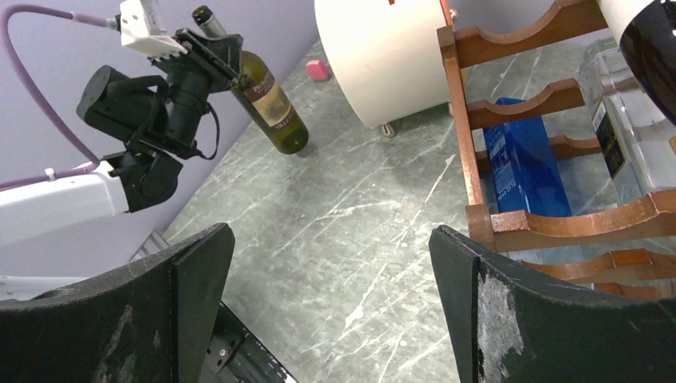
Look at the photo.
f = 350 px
Scanning sideways across the image, starting from which edge, left or right, would the wine rack near (x=512, y=230) turn up later?
Answer: left
Suppose you trimmed away the right half of the picture. Would most of the wine bottle near (x=642, y=19) remain?
Answer: no
